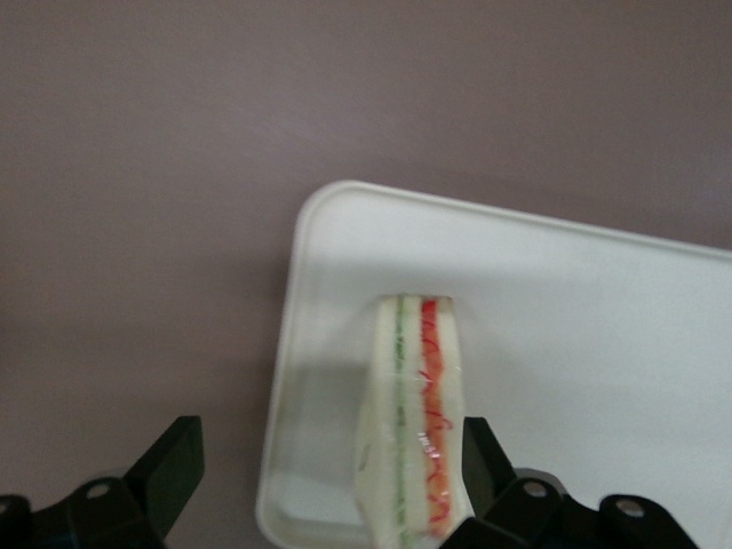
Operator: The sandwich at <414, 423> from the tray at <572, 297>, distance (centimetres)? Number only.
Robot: 14.6
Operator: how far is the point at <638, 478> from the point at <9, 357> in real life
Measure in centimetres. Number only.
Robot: 45.2
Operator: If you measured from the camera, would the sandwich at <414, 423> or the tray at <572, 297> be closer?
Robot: sandwich
